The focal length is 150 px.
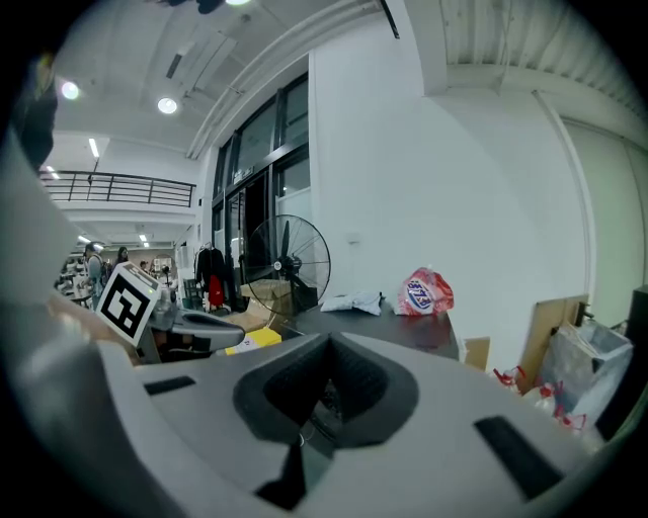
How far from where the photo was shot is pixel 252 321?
142.8 centimetres

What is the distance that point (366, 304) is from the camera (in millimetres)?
642

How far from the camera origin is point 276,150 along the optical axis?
1994 mm

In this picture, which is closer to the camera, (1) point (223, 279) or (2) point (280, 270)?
(2) point (280, 270)

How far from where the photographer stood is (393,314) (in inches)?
22.85

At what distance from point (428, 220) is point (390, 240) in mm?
298

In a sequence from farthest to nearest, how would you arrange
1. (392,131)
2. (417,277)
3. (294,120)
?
(294,120)
(392,131)
(417,277)

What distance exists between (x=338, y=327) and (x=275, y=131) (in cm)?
314.6

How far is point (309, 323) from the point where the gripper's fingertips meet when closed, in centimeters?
50.8

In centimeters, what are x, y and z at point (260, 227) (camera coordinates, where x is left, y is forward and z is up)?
(57.6, 119.9, 25.2)

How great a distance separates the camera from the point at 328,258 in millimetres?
1046

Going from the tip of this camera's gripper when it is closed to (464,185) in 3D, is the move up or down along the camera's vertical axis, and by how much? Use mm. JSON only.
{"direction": "up", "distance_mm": 526}

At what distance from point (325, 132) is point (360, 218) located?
0.992 m

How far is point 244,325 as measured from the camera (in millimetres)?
1320

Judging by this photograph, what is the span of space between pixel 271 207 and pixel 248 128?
2.832 meters

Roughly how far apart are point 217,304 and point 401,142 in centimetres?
365.9

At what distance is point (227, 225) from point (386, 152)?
320.3cm

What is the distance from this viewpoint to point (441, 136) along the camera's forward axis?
78.0 cm

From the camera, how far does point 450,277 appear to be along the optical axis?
844 mm

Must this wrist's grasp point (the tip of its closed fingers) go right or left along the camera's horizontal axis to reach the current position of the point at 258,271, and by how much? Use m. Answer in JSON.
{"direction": "left", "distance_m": 0.600}

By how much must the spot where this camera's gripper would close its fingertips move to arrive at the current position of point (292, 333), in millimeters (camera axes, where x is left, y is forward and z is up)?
(131, 412, -227)

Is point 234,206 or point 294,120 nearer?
point 294,120

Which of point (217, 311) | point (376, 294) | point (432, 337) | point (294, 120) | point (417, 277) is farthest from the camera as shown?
point (217, 311)

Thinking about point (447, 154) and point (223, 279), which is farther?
point (223, 279)

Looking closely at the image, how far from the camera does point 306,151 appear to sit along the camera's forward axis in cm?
183.2

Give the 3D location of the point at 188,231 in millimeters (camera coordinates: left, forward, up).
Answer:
(4550, 3871, 845)

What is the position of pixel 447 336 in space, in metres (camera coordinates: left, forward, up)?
(-0.340, 0.350, -0.230)
